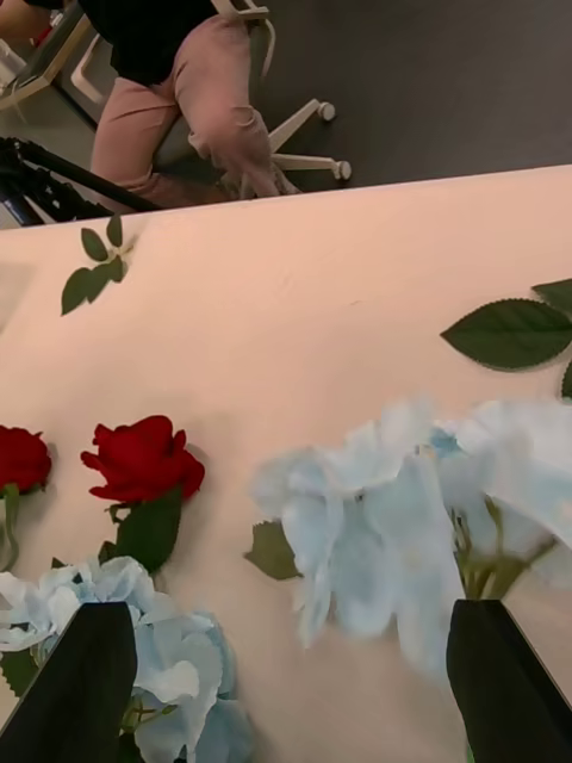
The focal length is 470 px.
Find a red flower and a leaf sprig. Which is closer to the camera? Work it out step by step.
Red flower: at (148, 459), depth ~ 34.1 cm
Leaf sprig: at (110, 264), depth ~ 61.6 cm
Comparison: 34.1 < 61.6
Closer: red flower
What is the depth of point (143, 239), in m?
0.606
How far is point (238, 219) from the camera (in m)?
0.508
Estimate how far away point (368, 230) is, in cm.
39.5
